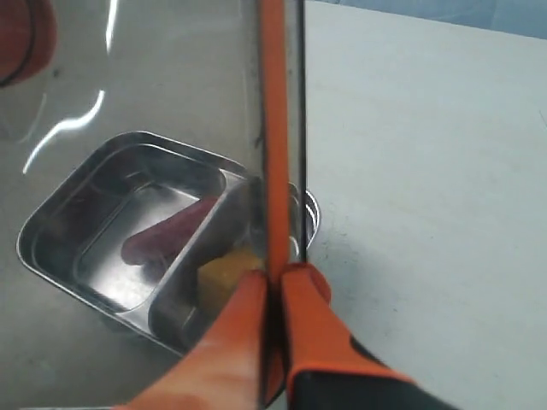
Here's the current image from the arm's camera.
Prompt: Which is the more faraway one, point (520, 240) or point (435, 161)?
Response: Point (435, 161).

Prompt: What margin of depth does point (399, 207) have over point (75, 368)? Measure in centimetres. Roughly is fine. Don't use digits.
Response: Five centimetres.

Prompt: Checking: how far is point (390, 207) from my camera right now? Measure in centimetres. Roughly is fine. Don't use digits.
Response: Thirty-eight centimetres.

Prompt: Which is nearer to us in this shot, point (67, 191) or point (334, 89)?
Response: Point (67, 191).

